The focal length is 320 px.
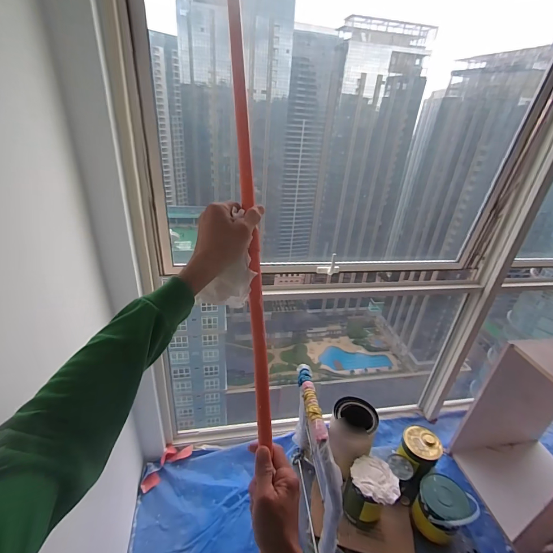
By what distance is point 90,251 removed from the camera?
0.977 m

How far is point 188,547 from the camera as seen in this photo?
135.7 cm

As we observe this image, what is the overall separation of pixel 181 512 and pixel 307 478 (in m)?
0.602

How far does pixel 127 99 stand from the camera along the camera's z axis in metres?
0.932

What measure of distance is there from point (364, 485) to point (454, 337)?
3.155ft

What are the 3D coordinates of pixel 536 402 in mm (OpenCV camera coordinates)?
(1477, 719, 1796)

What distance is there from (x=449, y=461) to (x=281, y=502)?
1.829m

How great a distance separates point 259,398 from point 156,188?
3.217 ft

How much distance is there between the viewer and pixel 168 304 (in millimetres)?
376

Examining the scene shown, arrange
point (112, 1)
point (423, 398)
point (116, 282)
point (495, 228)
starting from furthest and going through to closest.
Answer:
1. point (423, 398)
2. point (495, 228)
3. point (116, 282)
4. point (112, 1)

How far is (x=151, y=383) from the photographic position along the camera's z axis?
4.574 ft

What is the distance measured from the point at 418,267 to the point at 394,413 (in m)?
1.033

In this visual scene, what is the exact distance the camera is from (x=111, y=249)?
1050 mm

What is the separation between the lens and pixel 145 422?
4.803ft

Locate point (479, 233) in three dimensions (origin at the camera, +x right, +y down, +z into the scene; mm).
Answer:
(1029, -219, 1599)

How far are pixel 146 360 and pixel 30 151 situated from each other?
0.618m

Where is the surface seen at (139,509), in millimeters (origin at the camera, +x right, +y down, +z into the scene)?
(-621, 1057, 1436)

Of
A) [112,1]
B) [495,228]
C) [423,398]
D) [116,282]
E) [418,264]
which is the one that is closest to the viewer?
[112,1]

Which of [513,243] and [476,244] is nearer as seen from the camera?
[513,243]

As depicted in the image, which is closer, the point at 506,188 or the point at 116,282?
the point at 116,282

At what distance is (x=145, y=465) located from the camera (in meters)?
1.552

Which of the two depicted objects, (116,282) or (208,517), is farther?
(208,517)

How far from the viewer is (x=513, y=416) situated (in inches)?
75.07
